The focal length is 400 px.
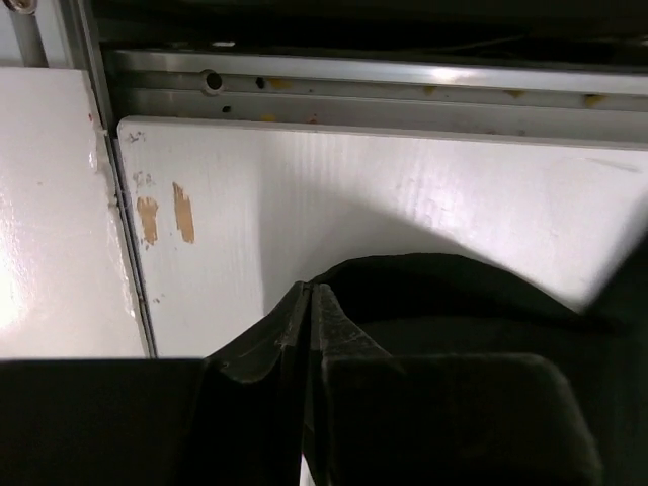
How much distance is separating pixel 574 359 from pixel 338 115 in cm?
19.2

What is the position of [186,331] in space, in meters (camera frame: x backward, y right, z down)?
(-0.233, -0.083, 0.049)

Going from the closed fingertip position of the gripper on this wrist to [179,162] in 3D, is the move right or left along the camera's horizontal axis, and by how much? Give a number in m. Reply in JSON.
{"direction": "left", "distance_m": 0.064}

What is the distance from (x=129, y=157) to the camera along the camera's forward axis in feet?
0.612

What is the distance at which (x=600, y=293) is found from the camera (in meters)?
0.221

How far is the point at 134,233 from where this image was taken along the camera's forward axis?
20.4 cm

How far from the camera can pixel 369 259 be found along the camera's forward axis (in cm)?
21.0

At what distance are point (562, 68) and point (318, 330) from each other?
17.2cm

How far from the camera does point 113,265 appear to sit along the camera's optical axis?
8.24 inches

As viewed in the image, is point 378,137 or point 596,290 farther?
point 596,290

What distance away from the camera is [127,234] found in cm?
20.3

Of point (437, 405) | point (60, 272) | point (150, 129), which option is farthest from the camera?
point (60, 272)

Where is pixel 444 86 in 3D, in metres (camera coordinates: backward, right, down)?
(-0.184, 0.055, -0.076)

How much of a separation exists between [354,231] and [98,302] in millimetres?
148

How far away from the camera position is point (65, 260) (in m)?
0.208

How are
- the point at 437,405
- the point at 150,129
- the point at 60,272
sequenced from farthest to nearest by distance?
the point at 60,272
the point at 150,129
the point at 437,405

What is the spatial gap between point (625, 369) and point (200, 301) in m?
0.249

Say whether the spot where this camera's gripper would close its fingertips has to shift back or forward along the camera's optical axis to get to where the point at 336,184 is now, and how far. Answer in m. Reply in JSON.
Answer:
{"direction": "forward", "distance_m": 0.044}

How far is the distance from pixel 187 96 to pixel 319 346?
0.493 feet

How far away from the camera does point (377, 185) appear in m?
0.193

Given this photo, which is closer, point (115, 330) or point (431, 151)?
point (431, 151)

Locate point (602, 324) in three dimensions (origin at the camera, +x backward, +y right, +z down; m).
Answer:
(-0.226, 0.159, 0.044)

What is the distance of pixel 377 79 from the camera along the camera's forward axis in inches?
7.16

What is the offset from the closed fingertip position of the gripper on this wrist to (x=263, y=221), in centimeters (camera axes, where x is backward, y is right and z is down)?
(-5.2, -2.6, -3.0)

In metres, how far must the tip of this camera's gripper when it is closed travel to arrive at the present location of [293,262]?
0.065

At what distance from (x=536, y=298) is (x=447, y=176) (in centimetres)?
9.1
